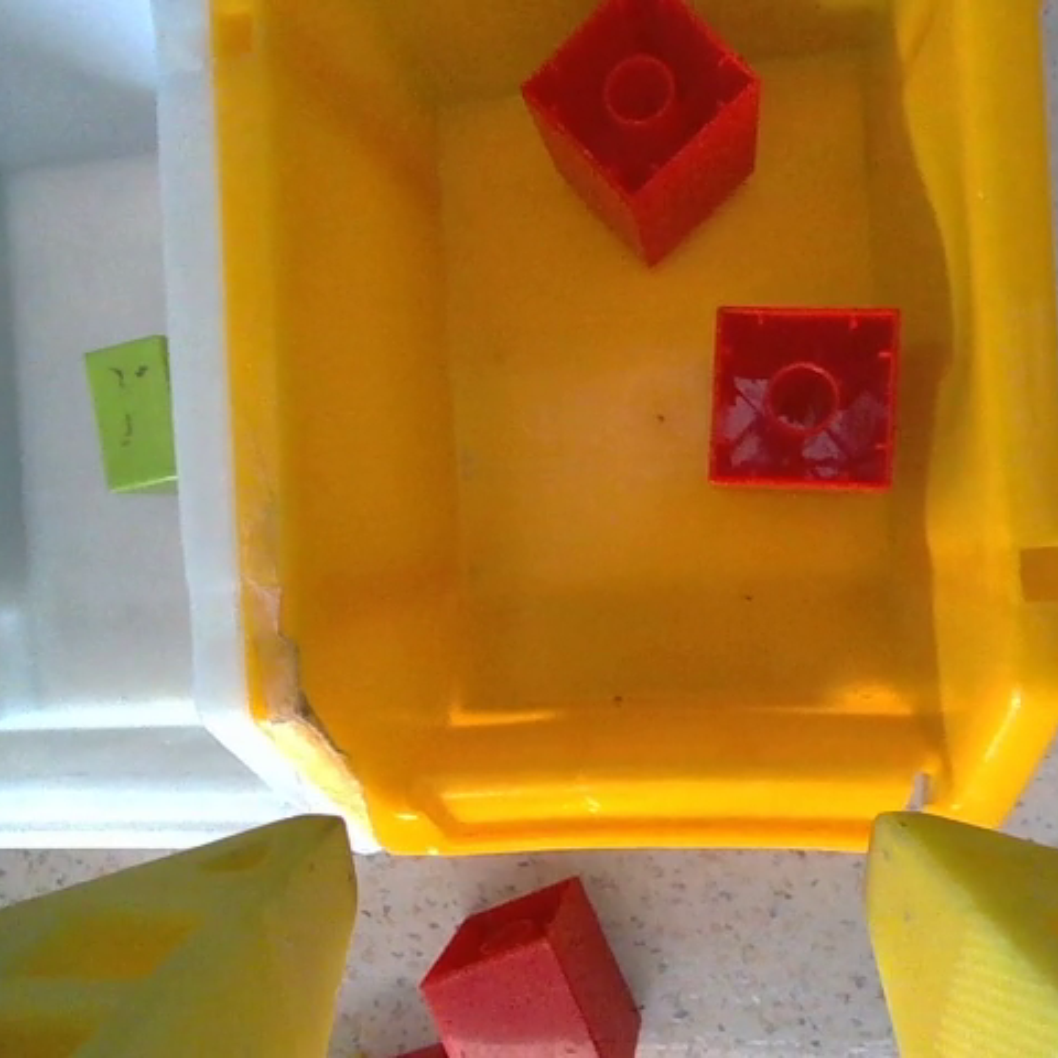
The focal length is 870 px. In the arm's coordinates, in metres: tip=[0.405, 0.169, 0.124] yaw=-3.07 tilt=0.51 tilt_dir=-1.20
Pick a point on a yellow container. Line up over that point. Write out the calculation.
Yellow container: at (990, 508)
Where the gripper would land: (671, 723)
Gap right in the picture ≈ 0.048 m
Gap up in the picture ≈ 0.039 m
Picture right, in the arm's axes = (cos(yaw), sin(yaw)) = (cos(-3.07), sin(-3.07)) = (-0.997, -0.072)
Picture up, in the arm's axes = (-sin(yaw), cos(yaw)) = (0.072, -0.997)
Move = gap right * picture right + gap up * picture up = 0.048 * (-0.997, -0.072) + 0.039 * (0.072, -0.997) = (-0.045, -0.042) m
Goal = tip + move = (0.405, 0.169) + (-0.045, -0.042) = (0.360, 0.127) m
Length of the move = sqrt((-0.045)^2 + (-0.042)^2) = 0.062 m
Lined up already (within 0.02 m)? 0.062 >= 0.02, so no
